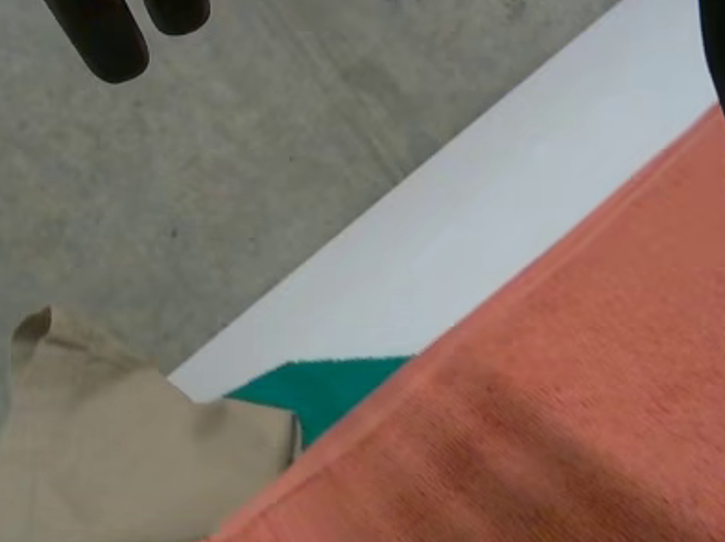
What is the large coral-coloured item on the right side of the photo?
A piece of cloth
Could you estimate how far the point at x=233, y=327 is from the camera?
678 millimetres
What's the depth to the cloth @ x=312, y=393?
420 millimetres
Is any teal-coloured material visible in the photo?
Yes, there is.
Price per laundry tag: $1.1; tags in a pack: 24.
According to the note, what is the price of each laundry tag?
Each laundry tag costs $1.1.
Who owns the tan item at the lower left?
The photo can't tell.
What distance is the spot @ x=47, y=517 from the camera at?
359 millimetres
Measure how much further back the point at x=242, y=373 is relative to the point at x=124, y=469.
190 millimetres
